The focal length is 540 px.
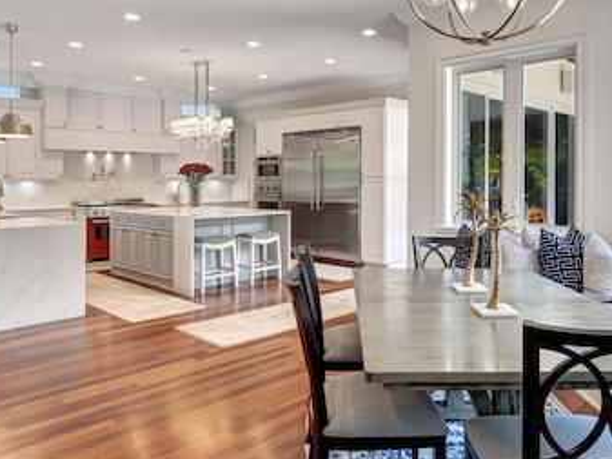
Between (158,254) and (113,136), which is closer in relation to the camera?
(158,254)

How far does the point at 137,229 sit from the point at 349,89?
3786 mm

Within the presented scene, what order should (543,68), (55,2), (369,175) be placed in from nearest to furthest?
(543,68)
(55,2)
(369,175)

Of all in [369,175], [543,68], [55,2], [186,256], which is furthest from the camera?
[369,175]

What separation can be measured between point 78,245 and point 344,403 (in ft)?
12.1

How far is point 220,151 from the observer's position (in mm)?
10082

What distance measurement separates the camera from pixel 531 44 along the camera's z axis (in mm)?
3816

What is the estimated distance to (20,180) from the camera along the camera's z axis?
325 inches

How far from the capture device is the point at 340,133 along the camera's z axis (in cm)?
764

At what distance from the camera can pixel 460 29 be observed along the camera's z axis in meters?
4.35

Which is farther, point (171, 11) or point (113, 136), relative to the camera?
point (113, 136)

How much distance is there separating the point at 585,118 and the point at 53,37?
5.22m

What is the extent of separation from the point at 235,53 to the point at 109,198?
12.8 feet

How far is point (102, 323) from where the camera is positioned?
4724mm

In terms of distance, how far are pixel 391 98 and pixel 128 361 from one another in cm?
490

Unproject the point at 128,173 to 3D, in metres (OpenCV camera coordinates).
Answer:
(-2.94, -0.96, 9.37)

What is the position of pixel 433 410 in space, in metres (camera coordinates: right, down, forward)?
(0.44, 0.62, 1.86)

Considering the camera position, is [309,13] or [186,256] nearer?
[309,13]

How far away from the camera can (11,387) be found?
11.0 feet

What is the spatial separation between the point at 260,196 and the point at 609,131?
20.7 feet

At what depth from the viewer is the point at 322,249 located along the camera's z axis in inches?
317

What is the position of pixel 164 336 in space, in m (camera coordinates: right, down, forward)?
(-1.07, 0.82, 4.33)

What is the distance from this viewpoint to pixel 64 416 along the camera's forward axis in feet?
9.63
